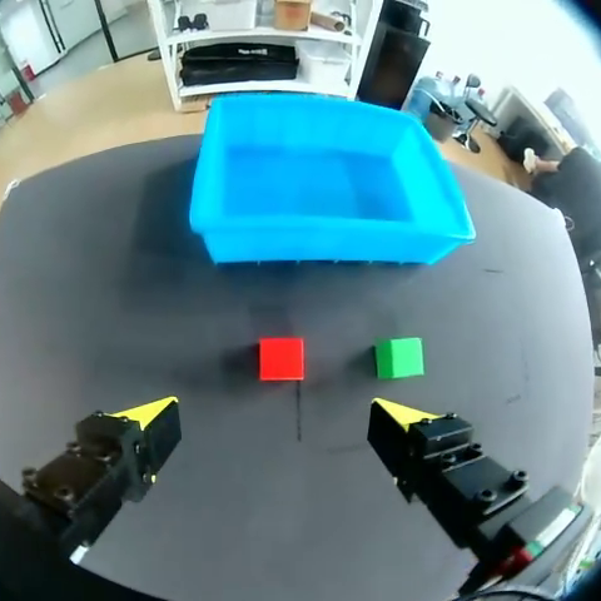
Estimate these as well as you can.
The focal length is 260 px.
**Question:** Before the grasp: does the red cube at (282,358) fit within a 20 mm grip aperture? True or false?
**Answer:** False

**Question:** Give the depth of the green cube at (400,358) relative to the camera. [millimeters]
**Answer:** Approx. 181 mm

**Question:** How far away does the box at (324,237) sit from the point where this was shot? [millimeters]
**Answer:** Approx. 185 mm

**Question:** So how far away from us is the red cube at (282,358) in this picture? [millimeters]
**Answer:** Approx. 181 mm

